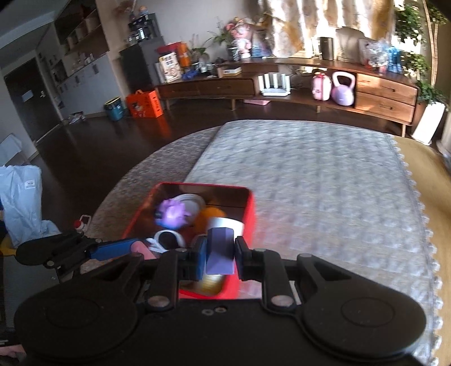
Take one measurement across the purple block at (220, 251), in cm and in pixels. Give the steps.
True span ≈ 3.1 cm
Edges: (220, 227), (220, 274)
Span in pixels = 274 - 227 = 47 px
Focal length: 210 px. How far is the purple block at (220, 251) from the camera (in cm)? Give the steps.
Distance from the camera = focal length * true span / span in pixels = 210 * 3.1 / 47 = 13.9 cm
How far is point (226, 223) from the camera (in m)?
0.259
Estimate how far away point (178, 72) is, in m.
1.989
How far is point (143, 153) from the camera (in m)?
1.684
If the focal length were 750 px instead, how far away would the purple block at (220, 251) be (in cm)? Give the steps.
Distance from the camera = focal length * true span / span in pixels = 750 * 3.1 / 47 = 49.5 cm
